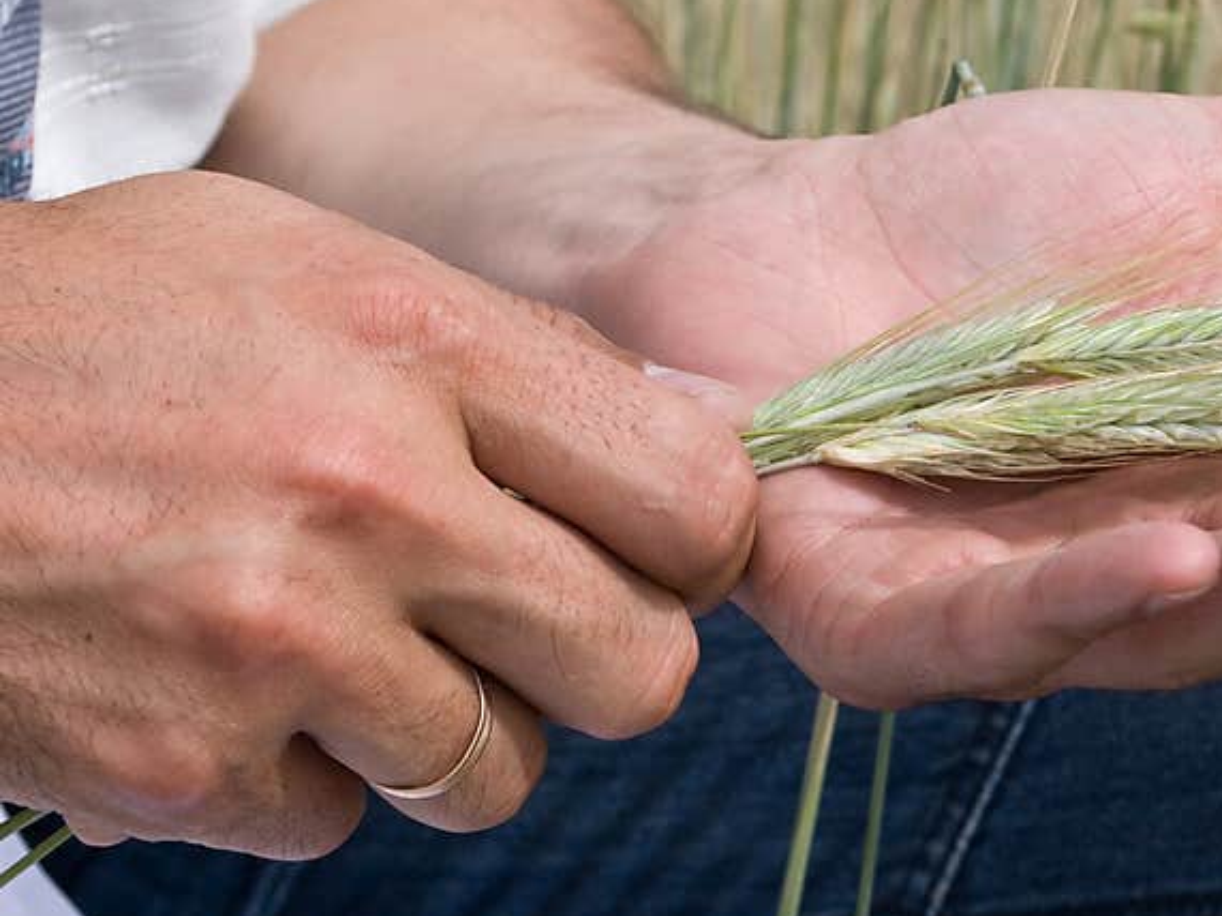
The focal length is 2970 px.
What's the range from the camera to the gold wedding ring?
A: 391 millimetres
B: 277 millimetres
A
The spot at pixel 1017,767 and the gold wedding ring at 463,760: distance?
A: 137 millimetres
B: 198 millimetres
A
At what distance from the camera does the spot at pixel 392,467 appear?
A: 755 millimetres
B: 374 millimetres
B
Which is nearer to the camera, would you say: the spot at pixel 923,653 or the spot at pixel 1017,767?
A: the spot at pixel 1017,767
B: the spot at pixel 923,653
B
please estimate depth for the spot at pixel 730,296
A: 959 millimetres
B: 458 millimetres
C: 218 millimetres
B
